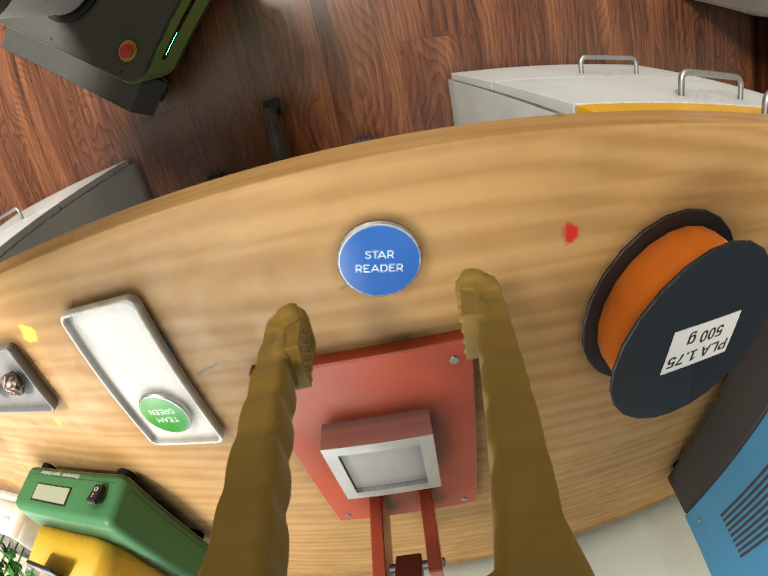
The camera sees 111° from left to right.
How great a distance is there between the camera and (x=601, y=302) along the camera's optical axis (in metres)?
0.25

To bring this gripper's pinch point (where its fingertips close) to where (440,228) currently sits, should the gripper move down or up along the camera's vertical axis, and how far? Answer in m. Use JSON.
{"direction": "up", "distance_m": 0.044}

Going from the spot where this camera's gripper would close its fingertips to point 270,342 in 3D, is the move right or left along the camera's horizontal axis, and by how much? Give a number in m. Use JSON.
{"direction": "left", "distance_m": 0.044}

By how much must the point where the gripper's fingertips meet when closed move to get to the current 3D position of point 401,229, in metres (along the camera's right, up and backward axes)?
(0.009, 0.042, -0.035)

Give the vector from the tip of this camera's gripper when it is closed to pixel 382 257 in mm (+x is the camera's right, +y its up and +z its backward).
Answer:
(-1, 28, -43)

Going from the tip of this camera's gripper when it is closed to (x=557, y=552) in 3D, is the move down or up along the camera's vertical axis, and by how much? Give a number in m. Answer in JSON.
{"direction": "down", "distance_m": 0.029}

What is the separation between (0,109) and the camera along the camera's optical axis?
0.78 metres

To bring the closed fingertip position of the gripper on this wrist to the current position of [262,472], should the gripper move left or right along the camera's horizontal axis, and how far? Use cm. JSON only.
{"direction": "left", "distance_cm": 2.7}

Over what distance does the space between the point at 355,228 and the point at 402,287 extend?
0.04 meters

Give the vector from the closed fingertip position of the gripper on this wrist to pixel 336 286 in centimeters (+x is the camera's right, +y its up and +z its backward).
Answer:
(-2.8, 1.2, -5.8)

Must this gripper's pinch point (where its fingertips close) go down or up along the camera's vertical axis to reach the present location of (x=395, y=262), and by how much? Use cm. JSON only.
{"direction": "up", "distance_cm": 2.6}

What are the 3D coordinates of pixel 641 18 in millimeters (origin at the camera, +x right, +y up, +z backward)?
(747, 782, -792)

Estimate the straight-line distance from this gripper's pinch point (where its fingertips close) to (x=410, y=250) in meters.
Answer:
0.06

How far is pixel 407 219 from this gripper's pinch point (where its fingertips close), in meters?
0.06

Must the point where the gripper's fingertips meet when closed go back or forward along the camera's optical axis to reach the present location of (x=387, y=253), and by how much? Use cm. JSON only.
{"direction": "forward", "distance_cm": 4.2}

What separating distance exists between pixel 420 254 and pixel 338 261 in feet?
0.15

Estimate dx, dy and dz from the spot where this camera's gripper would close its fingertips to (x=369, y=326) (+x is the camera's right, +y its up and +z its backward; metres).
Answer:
(-0.009, -0.013, -0.076)

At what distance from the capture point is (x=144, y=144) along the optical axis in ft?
3.08

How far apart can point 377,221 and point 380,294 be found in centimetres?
4.5

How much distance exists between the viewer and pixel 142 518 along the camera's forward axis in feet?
1.06
